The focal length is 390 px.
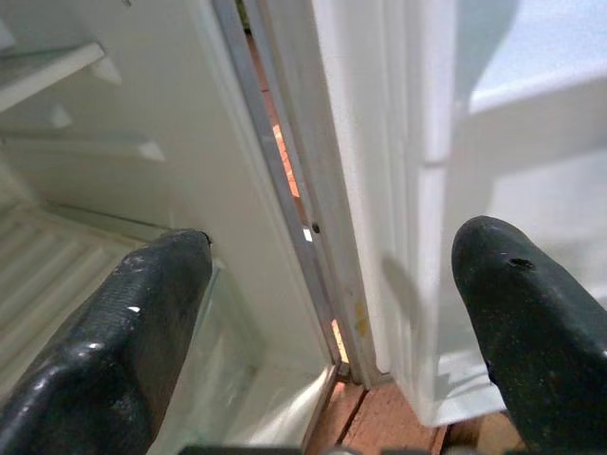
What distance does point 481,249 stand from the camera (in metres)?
0.085

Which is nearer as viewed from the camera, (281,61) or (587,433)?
(587,433)

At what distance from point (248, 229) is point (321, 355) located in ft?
0.701

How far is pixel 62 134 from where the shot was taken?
0.339 metres

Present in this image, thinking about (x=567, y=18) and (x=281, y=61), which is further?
(x=281, y=61)

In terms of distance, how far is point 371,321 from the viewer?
36.1cm

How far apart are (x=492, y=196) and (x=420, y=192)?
15.6 centimetres

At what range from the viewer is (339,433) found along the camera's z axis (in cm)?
47.4

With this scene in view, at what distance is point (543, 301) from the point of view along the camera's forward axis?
0.064 meters

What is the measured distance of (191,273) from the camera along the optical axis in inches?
3.43

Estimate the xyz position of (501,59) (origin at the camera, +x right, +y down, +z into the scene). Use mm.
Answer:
(81, -69, 159)

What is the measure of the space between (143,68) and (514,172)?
0.272m

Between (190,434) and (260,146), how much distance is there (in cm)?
32.7

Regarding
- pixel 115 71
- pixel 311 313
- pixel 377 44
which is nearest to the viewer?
pixel 377 44

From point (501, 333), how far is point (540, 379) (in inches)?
0.49

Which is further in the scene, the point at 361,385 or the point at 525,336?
the point at 361,385

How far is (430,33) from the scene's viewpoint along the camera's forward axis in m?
0.125

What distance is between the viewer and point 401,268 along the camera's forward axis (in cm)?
23.8

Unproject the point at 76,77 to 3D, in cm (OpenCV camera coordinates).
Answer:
(-16.9, -10.7, 27.6)

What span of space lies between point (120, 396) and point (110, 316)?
0.013m

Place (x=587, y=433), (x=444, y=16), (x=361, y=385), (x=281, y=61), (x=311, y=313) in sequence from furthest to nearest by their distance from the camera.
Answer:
(x=361, y=385) > (x=311, y=313) > (x=281, y=61) > (x=444, y=16) > (x=587, y=433)

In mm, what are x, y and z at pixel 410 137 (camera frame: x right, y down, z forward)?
(42, -36, 159)

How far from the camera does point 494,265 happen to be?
79mm
